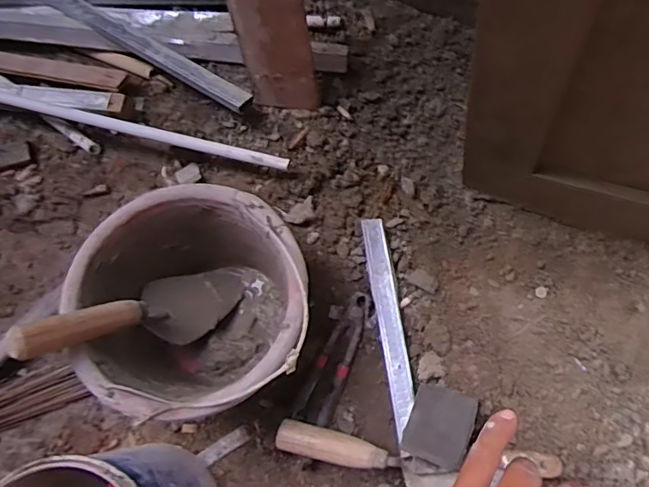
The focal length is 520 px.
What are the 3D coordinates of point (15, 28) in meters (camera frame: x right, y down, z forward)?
(-0.471, -0.332, 0.887)

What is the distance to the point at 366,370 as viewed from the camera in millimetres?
655

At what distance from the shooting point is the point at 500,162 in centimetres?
64.0

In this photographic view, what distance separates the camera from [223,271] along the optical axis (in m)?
0.72

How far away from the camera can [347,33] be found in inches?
32.15

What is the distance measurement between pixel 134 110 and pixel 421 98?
42.9cm

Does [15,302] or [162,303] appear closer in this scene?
[162,303]

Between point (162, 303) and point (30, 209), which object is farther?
point (30, 209)

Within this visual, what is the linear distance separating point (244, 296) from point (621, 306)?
0.53 metres

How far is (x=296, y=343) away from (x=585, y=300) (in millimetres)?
431

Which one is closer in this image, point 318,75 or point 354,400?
point 354,400

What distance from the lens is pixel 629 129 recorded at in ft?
1.68

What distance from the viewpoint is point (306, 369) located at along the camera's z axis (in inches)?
26.14

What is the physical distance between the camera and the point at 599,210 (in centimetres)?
68.8

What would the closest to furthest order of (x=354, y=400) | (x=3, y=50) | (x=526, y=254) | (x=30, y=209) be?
1. (x=354, y=400)
2. (x=526, y=254)
3. (x=30, y=209)
4. (x=3, y=50)

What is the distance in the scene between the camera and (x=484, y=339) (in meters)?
0.65

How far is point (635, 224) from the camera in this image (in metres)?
0.68

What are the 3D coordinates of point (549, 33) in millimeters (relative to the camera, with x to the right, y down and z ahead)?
(190, -178, 417)

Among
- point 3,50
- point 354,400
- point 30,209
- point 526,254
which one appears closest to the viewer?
point 354,400

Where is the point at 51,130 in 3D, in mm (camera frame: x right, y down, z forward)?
(-414, -175, 877)

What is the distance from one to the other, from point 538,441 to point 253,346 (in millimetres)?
368

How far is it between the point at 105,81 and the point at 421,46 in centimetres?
47.2

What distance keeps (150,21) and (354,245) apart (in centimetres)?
48.2
